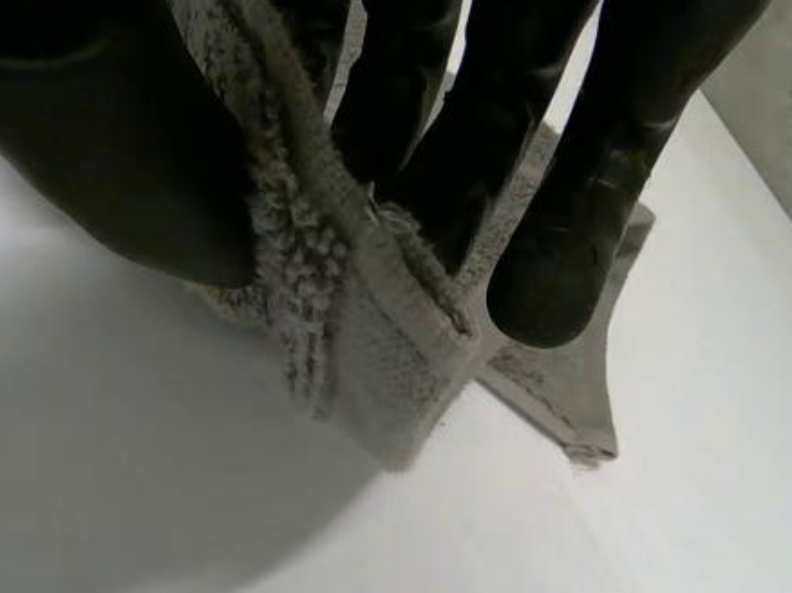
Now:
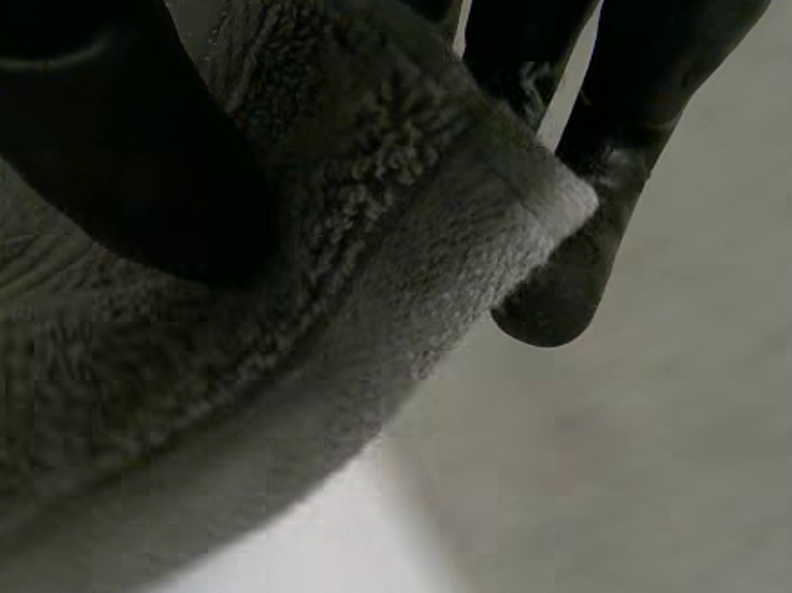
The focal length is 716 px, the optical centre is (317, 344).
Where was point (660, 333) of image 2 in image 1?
out of view
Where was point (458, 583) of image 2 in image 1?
out of view
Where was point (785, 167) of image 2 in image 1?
out of view
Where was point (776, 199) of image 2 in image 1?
out of view
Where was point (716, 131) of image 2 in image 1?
out of view
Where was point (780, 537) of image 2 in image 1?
out of view
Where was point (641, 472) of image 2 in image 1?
out of view
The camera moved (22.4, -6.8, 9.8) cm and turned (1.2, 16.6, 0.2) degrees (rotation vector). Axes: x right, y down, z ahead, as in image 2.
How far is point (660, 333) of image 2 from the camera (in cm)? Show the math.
Match in image 1: out of view, so can't triangulate
Depth ≈ 50.7 cm
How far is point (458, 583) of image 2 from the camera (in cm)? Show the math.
Match in image 1: out of view, so can't triangulate
Depth ≈ 58.9 cm
